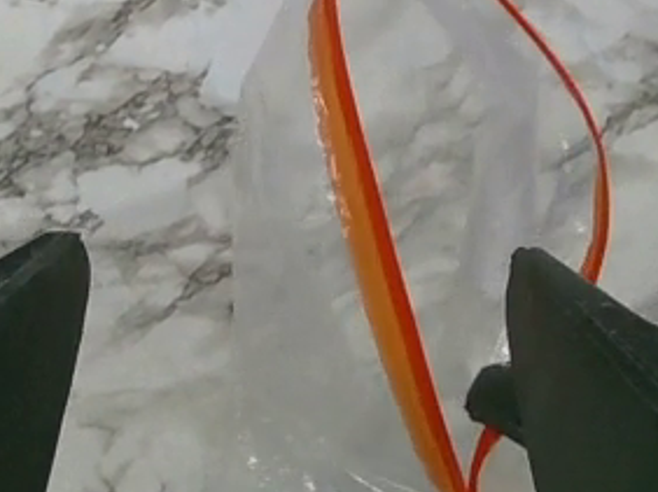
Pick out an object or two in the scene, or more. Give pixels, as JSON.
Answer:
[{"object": "zipper", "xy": [353, 166]}, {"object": "zip-top bag", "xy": [288, 334]}]

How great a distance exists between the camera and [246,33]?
522mm

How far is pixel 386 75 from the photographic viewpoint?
54.0cm

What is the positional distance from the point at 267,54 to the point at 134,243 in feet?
0.43

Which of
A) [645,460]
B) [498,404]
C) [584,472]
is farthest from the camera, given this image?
[498,404]

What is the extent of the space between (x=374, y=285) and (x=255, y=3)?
0.33 meters

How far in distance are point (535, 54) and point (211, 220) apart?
23.8cm

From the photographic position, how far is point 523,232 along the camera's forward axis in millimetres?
536

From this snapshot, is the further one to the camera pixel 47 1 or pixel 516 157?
pixel 516 157

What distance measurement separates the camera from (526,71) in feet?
1.86

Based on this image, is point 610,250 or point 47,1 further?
point 610,250

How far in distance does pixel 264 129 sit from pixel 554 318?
1.262 ft

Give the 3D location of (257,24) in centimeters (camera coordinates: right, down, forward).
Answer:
(-4.2, -13.0, 52.7)

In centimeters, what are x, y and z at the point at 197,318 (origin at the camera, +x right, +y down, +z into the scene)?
(-6.7, 3.6, 47.1)

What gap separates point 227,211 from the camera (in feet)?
1.61

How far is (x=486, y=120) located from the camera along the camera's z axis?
1.806ft

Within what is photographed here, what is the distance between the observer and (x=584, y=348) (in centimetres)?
10.7

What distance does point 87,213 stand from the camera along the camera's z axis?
46.9 cm
